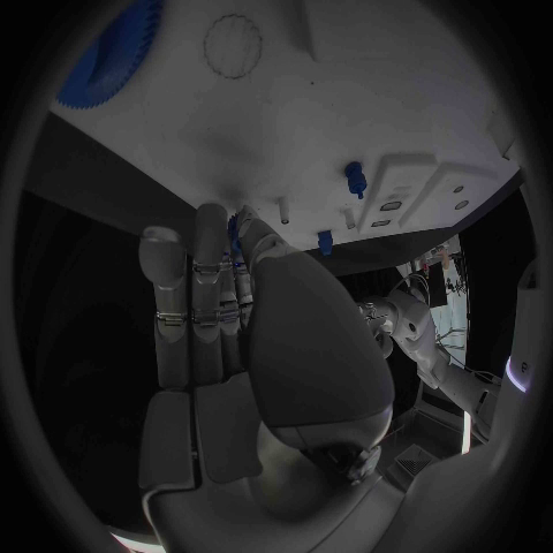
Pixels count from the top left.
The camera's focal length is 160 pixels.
### Depth-wise, how much farther is the point at (138, 229) than the point at (230, 181)?
A) 0.7 inches
B) 1.3 inches
B

### Find the depth of the point at (179, 152).
A) 2.9 inches
B) 1.4 inches
A

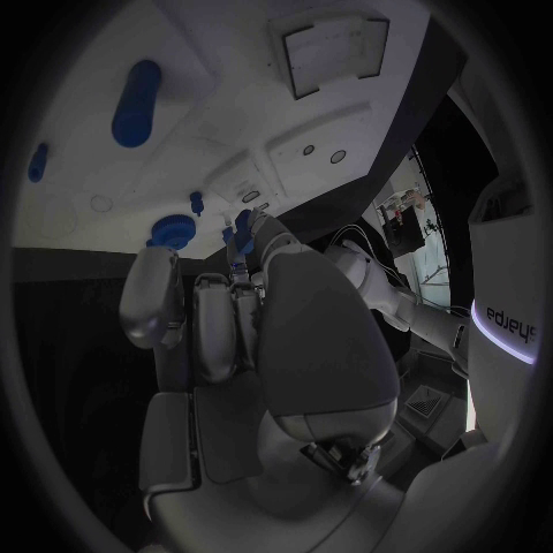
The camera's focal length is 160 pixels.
### Depth-wise, how much farther is the point at (406, 236) than the point at (243, 136)?
A) 41.3 inches
B) 27.6 inches
A

### Find the depth of the point at (161, 206).
A) 18.0 inches
B) 5.5 inches
C) 9.9 inches
D) 3.0 inches
B

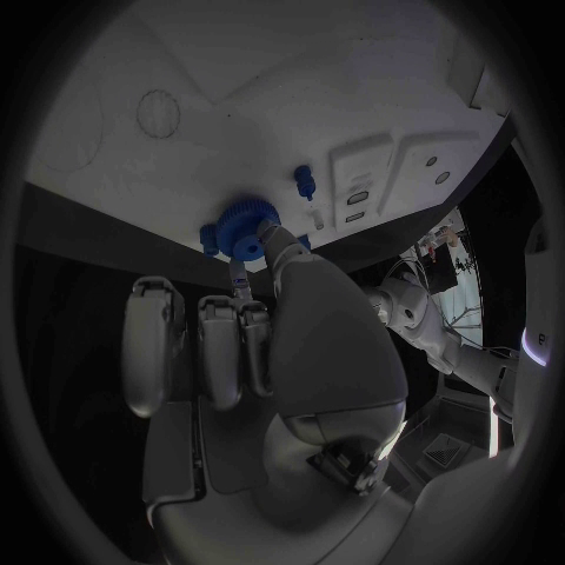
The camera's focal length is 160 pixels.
### Depth-wise, how much farther is the point at (211, 214) than the point at (312, 137)?
A) 1.8 inches
B) 1.2 inches
A

### Find the depth of the point at (221, 127).
A) 1.3 inches
B) 2.6 inches
C) 0.6 inches
D) 5.5 inches
B

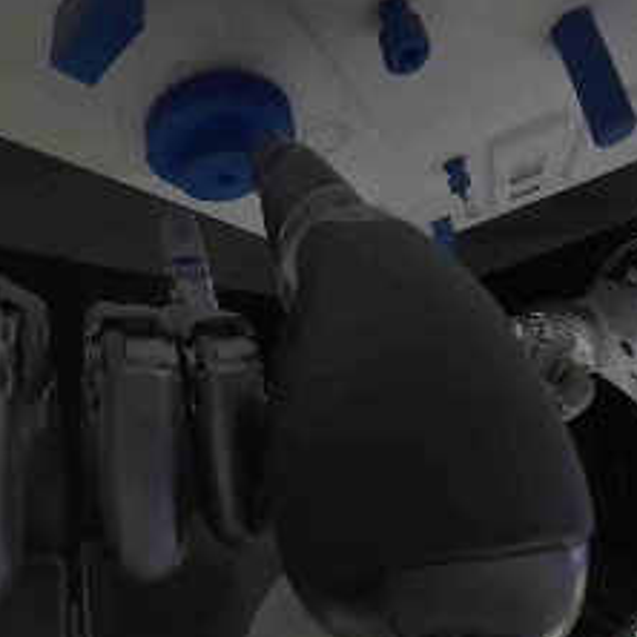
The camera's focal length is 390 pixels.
### Depth-wise, how much farther is the point at (560, 259) than the point at (420, 213)?
A) 58.9 inches
B) 102.6 inches
C) 178.7 inches
D) 33.9 inches
D

### Find the depth of the point at (35, 182).
A) 5.8 inches
B) 8.4 inches
A

